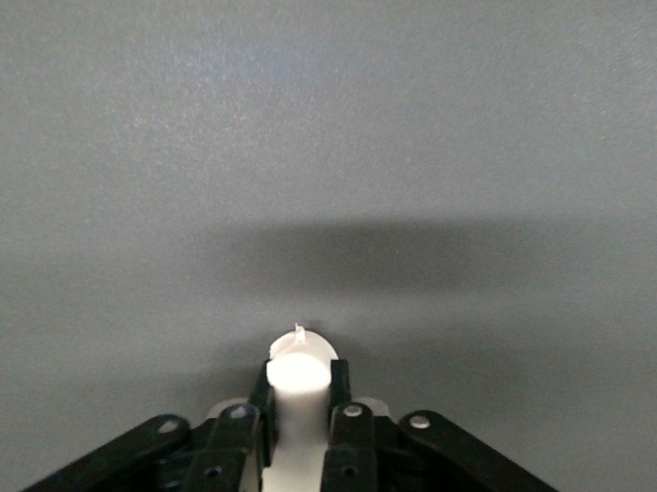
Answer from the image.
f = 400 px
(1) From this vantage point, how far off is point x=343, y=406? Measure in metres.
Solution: 0.120m.
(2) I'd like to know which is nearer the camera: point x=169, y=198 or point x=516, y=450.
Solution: Point x=169, y=198.
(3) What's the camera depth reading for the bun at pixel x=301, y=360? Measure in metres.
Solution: 0.139m.
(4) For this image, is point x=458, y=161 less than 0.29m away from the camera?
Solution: Yes.
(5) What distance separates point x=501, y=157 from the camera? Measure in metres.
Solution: 0.161m.
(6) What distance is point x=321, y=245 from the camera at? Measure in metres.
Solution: 0.164m.
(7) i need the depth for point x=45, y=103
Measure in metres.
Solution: 0.150m.
